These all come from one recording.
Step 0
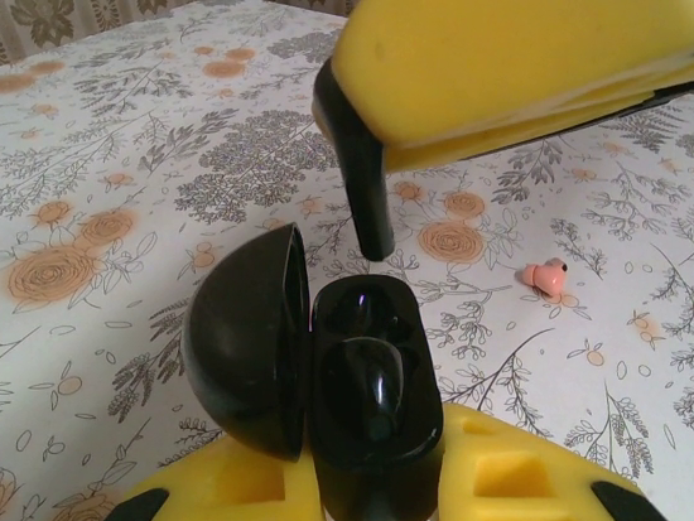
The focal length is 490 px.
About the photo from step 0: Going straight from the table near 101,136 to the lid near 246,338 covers 14.3 inches.
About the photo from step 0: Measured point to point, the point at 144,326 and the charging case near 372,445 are 7.9 inches apart.
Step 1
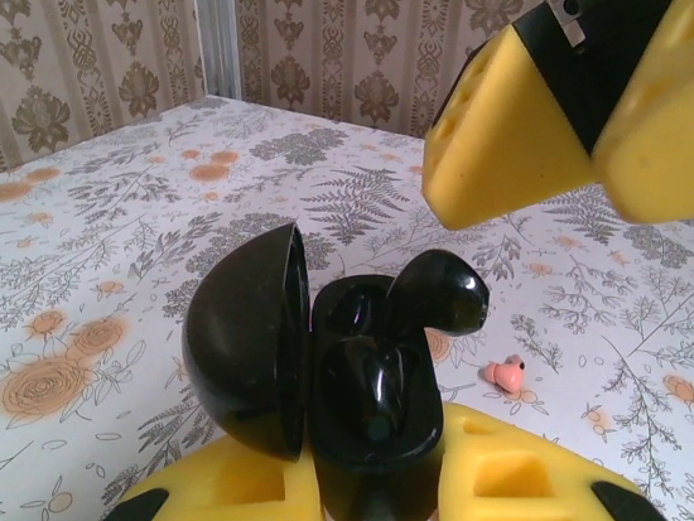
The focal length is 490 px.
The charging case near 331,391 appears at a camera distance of 2.8 inches.
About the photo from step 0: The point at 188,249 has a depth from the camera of 11.1 inches.
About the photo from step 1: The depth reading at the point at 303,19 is 26.7 inches.
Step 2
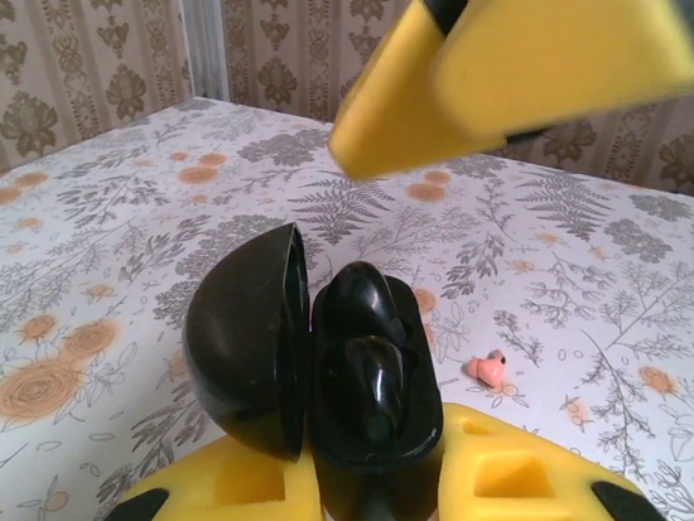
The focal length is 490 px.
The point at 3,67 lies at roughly 20.4 inches from the camera.
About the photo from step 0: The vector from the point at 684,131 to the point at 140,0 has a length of 24.3 inches.
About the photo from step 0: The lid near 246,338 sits 2.6 inches from the camera.
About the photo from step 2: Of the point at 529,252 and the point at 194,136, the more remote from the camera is the point at 194,136.
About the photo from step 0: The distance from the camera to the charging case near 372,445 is 2.6 inches.
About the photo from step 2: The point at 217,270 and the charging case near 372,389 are 1.2 inches apart.
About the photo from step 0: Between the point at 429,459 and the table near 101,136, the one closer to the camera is the point at 429,459.
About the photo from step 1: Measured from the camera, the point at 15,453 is 9.8 inches away.
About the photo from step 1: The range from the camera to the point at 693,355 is 12.4 inches.
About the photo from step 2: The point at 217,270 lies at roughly 3.1 inches from the camera.
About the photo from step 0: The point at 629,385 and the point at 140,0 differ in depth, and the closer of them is the point at 629,385.
